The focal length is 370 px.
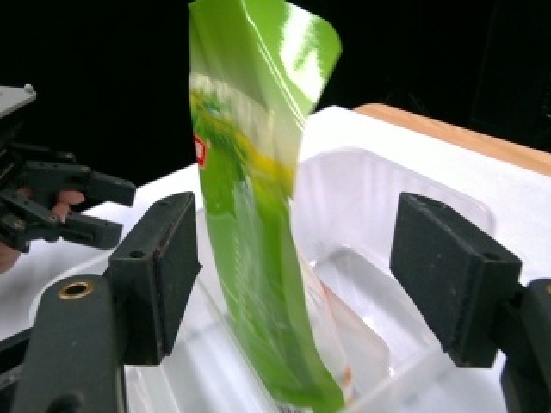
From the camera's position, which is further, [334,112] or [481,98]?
[481,98]

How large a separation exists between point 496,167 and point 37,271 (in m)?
0.47

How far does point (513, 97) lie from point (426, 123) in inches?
38.96

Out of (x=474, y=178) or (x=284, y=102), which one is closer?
(x=284, y=102)

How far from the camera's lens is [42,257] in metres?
0.38

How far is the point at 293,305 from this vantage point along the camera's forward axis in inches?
5.21

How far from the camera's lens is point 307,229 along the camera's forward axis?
30.0 cm

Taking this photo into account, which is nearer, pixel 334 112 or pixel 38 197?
pixel 38 197

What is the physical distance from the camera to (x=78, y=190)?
1.028ft

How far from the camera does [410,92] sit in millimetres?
1439

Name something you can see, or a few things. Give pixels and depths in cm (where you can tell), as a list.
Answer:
- tub (364, 284): 28.7 cm
- pouch (260, 215)

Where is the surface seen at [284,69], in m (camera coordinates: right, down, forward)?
(0.002, -0.036, 0.100)

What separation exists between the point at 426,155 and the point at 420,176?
0.20 m

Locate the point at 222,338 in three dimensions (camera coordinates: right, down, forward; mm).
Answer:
(-38, 95, 269)

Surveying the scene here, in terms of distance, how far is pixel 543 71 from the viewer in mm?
1196

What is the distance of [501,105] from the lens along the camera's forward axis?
129.4 cm

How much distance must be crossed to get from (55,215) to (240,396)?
176mm

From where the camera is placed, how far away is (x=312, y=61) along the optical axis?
0.324ft
